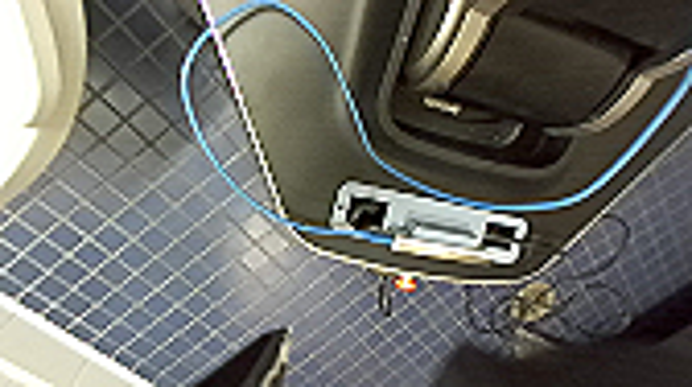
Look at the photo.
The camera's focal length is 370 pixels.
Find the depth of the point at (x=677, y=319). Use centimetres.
Roughly 112.7 cm.
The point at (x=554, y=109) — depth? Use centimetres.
It's roughly 30.6 cm from the lens.
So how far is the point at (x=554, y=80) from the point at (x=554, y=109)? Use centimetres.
It's about 3.1 cm.
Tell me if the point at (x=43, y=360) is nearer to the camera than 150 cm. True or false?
True.
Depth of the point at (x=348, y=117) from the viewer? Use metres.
Its depth is about 0.348 m.
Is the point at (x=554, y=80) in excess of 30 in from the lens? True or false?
False.
